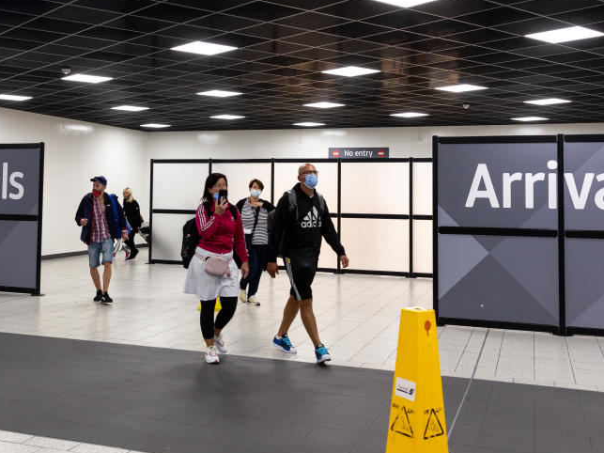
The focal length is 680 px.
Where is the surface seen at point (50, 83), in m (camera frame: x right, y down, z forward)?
(-4.58, -2.61, 11.91)

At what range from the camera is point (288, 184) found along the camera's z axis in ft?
48.0

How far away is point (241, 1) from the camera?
23.3 ft

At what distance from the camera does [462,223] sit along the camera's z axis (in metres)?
8.05

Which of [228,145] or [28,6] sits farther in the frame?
[228,145]

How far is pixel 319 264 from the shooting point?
14401mm

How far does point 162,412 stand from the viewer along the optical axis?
462 centimetres

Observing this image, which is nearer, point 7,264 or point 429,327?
point 429,327

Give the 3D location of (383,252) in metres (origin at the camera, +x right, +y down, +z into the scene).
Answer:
(1.64, 0.52, 13.86)

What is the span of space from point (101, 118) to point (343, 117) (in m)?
6.26

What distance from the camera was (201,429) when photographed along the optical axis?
14.1 feet

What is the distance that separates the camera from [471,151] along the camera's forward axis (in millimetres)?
8012

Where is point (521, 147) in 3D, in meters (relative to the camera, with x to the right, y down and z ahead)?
(2.47, -0.90, 7.83)

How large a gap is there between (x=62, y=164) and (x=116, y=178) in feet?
8.11

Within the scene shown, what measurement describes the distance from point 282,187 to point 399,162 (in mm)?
2588

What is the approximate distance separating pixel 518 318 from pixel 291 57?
16.0 ft

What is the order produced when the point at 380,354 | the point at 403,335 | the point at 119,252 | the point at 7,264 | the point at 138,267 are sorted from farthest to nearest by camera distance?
the point at 119,252
the point at 138,267
the point at 7,264
the point at 380,354
the point at 403,335

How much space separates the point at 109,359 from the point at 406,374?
3.83 meters

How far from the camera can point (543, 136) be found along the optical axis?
7918mm

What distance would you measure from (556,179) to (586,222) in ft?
1.81

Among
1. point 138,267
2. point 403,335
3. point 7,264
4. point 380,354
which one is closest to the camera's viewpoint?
point 403,335

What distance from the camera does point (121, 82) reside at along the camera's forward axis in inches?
470

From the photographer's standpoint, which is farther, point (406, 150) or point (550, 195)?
point (406, 150)
